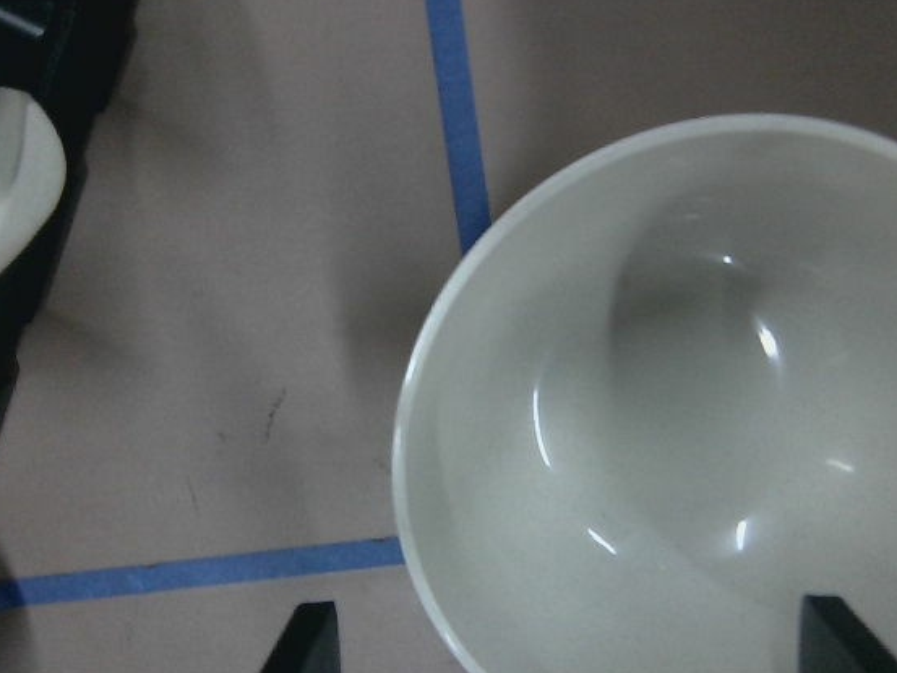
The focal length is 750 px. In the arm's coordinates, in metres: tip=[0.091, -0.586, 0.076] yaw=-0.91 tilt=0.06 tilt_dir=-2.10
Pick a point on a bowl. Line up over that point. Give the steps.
Bowl: pixel (712, 390)
Spot straight below the gripper: (543, 500)
Error right in the picture ≈ 0.053 m
Error up in the picture ≈ 0.030 m
Picture right, in the arm's axes = (cos(yaw), sin(yaw)) = (cos(-0.91), sin(-0.91)) = (0.614, -0.790)
Picture up, in the arm's axes = (-sin(yaw), cos(yaw)) = (0.790, 0.614)
Move = error right × picture right + error up × picture up = 0.053 × (0.614, -0.790) + 0.030 × (0.790, 0.614) = (0.056, -0.023) m
New position = tip + move = (0.091, -0.586) + (0.056, -0.023) = (0.147, -0.609) m
Distance to move = √(0.056² + (-0.023)²) = 0.061 m
Lined up already (within 0.02 m)? 0.061 ≥ 0.02, so no
